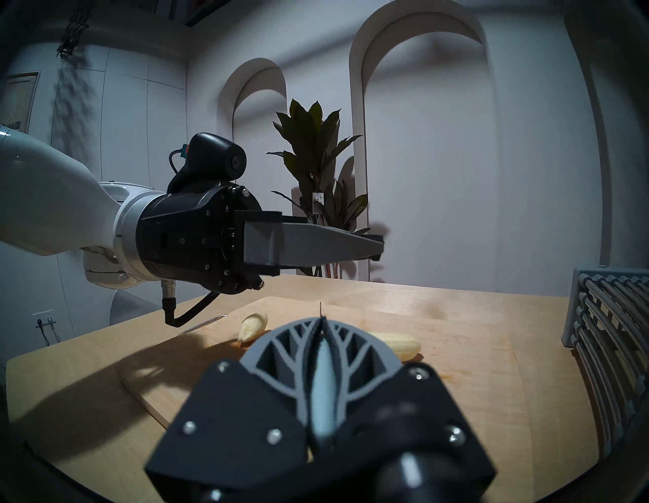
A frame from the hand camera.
### Could you estimate how far the cutting board at 466,378 is from the camera in mm? No need to be exact. Tell me briefly.
Estimated at 183 mm.

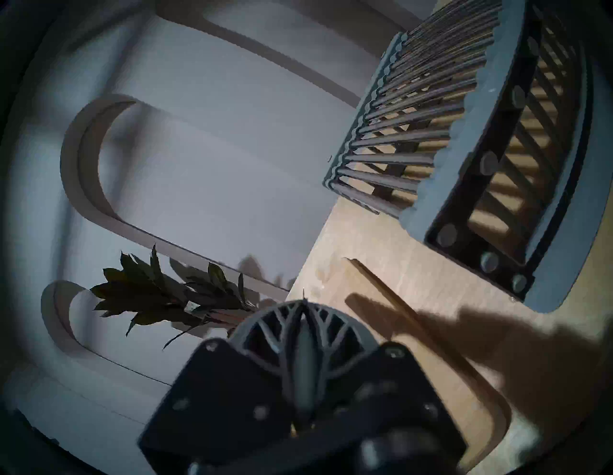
### Could you estimate how far pixel 172,369 is from the camera in mm? No need to be exact. Tell me briefly.
Estimated at 1827 mm.

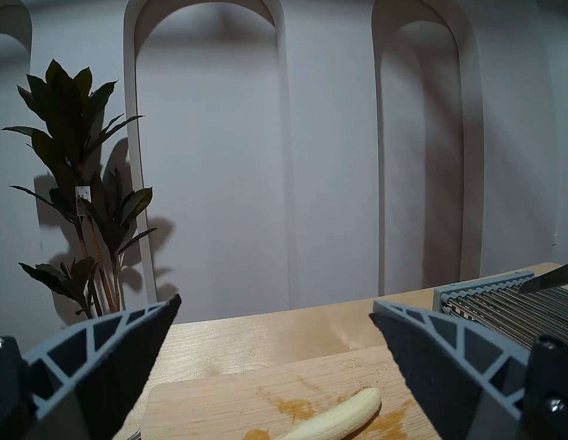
### Could you estimate how far pixel 95,210 is from the camera in mm? No need to be exact. Tell me briefly.
Estimated at 1181 mm.

